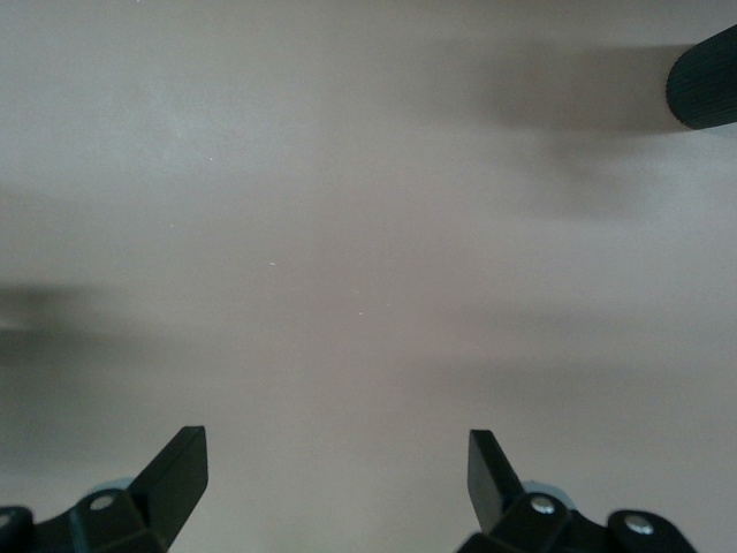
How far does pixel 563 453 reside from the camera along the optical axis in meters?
0.60

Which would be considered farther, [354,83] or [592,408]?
[592,408]

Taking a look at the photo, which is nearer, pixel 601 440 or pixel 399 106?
pixel 399 106

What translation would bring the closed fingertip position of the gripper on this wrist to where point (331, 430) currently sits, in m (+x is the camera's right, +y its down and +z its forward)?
(-0.043, 0.144, 0.433)

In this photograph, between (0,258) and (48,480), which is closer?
(0,258)

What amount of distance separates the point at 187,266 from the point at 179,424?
217 millimetres

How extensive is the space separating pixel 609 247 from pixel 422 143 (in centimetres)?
26.8

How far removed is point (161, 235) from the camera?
55.1 centimetres

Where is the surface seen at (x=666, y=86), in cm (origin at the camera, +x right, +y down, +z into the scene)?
(34.7, -22.5, 52.0)

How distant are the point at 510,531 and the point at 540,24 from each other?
1.849ft

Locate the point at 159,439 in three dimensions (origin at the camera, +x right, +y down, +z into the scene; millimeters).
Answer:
(-287, 219, 600)

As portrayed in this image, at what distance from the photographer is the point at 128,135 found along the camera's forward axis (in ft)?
1.74

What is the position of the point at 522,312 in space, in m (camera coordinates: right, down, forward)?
(0.193, 0.044, 0.568)

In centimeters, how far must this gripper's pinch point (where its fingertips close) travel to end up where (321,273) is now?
40.4

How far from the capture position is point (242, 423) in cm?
59.5

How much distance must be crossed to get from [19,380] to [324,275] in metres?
0.43

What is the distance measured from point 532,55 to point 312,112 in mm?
265

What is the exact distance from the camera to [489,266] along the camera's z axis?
1.830ft

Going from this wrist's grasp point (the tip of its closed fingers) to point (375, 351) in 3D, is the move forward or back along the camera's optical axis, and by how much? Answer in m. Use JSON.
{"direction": "forward", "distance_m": 0.414}

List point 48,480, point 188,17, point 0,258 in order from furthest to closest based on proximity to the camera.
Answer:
1. point 48,480
2. point 0,258
3. point 188,17

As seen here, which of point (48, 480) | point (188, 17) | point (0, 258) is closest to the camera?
point (188, 17)

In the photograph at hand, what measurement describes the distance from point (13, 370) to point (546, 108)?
0.76 metres

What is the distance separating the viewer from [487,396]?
0.59 metres

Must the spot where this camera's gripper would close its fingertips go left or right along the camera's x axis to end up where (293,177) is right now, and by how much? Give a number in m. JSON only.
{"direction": "left", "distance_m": 0.084}

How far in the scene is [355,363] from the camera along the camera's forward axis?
580 mm

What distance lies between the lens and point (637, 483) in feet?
2.00

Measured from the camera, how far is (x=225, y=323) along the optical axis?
0.57 m
